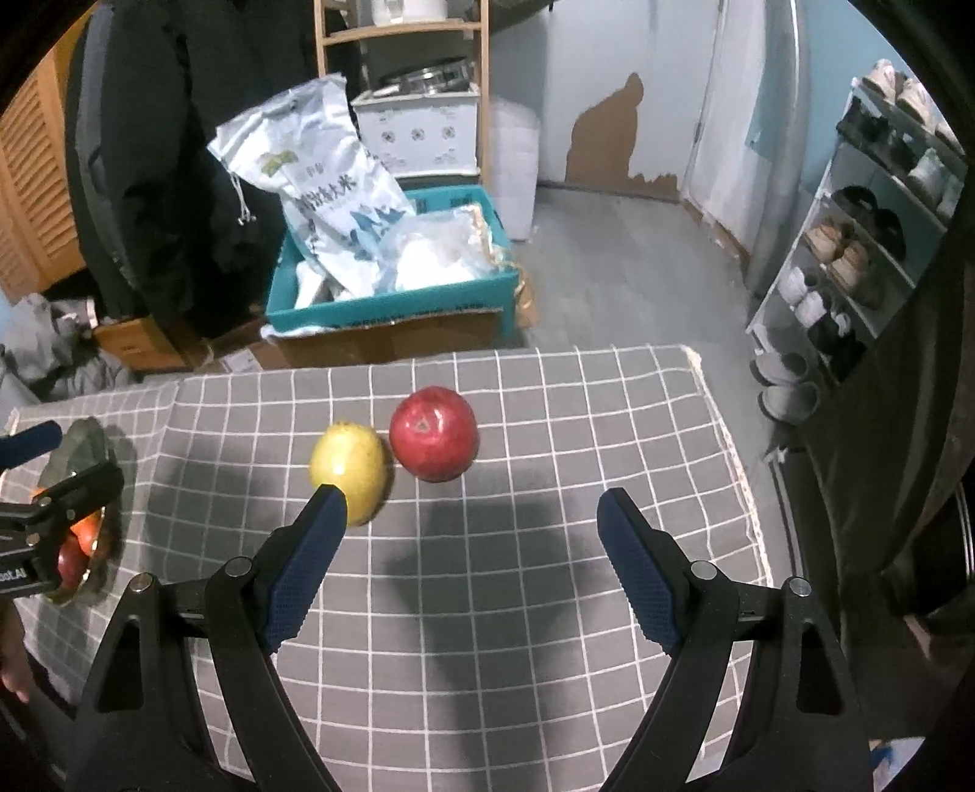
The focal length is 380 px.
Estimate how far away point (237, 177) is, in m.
0.369
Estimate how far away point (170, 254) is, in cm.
44.5
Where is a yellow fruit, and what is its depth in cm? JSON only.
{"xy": [350, 455], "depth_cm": 26.2}
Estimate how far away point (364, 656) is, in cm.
22.7
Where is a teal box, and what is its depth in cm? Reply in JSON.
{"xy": [492, 292], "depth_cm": 48.8}
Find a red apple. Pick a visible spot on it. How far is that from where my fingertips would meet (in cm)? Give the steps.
Where the fingertips would meet: pixel (474, 498), depth ≈ 12.9 cm
Red apple: pixel (434, 438), depth ≈ 27.3 cm
Ahead = object depth − fingertip depth = 27.3 − 12.9 = 14.4 cm
Right of the fingertips ≈ -2.8 cm
Down from the fingertips ≈ -0.4 cm
Distance = √(ahead² + right² + down²) = √(14.4² + (-2.8)² + (-0.4)²) = 14.7 cm
